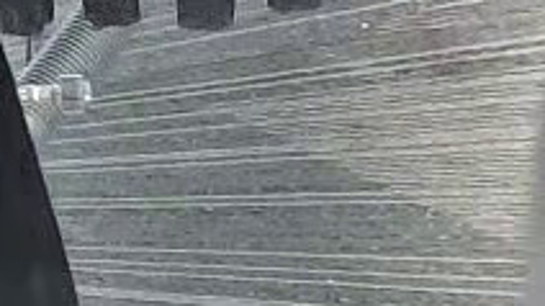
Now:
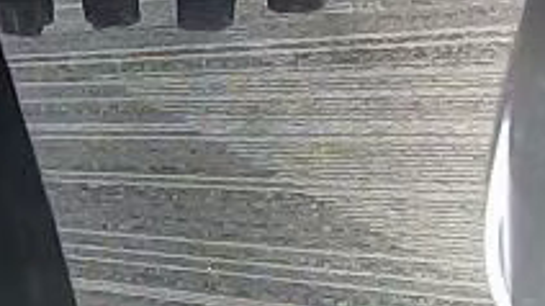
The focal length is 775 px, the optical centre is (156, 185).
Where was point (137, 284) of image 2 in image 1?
[262, 298]
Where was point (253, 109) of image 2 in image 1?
[359, 126]
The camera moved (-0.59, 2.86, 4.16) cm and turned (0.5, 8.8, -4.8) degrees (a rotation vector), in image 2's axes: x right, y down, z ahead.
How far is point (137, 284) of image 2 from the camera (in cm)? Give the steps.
Match in image 1: (262, 298)
Lens distortion: small
Without the rotation = (262, 298) rotated by (-0.5, -8.8, 4.8) degrees = (132, 307)
Disparity in y = 307 − 284 = 23 px
Pixels from centre = 307 − 185 = 122 px
Depth = (focal length × move down − pixels from centre × move ahead) ÷ disparity = (775 × 2.86 − 122 × 4.16) ÷ 23 = (2216.5 − 507.52) ÷ 23 = 1708.98 ÷ 23 = 74.3 cm
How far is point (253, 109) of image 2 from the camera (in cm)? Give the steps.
Match in image 1: (359, 126)
Lens distortion: small
Without the rotation = (359, 126) rotated by (-0.5, -8.8, 4.8) degrees = (240, 146)
Disparity in y = 146 − 109 = 37 px
Pixels from centre = 146 − 185 = -39 px
Depth = (focal length × move down − pixels from centre × move ahead) ÷ disparity = (775 × 2.86 − (-39) × 4.16) ÷ 37 = (2216.5 − (-162.24)) ÷ 37 = 2378.74 ÷ 37 = 64.3 cm
